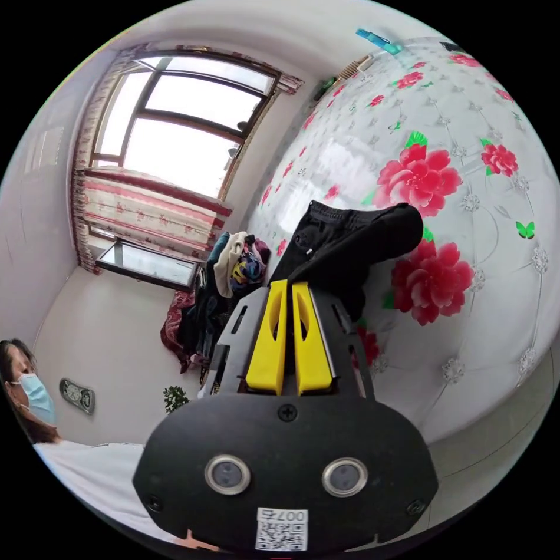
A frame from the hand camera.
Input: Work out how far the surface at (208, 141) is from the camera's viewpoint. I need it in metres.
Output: 1.44
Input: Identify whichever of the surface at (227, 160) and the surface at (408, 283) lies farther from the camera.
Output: surface at (227, 160)
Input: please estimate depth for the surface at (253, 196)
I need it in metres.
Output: 1.77
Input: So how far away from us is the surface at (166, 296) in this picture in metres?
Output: 2.22
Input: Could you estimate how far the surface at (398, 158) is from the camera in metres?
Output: 0.27
